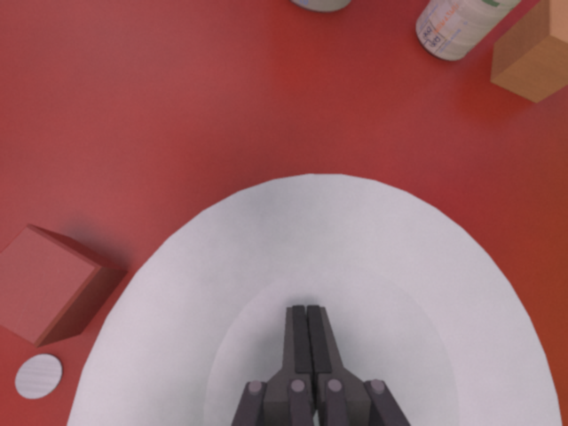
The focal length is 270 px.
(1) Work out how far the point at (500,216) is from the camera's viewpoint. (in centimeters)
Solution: Approx. 20.4 cm.
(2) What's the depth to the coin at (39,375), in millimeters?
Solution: Approx. 125 mm.
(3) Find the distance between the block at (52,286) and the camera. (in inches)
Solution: Approx. 4.2 in.
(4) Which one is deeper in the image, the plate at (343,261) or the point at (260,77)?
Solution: The point at (260,77).
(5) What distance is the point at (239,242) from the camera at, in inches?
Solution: Approx. 5.9 in.
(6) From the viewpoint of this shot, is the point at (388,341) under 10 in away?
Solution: Yep.
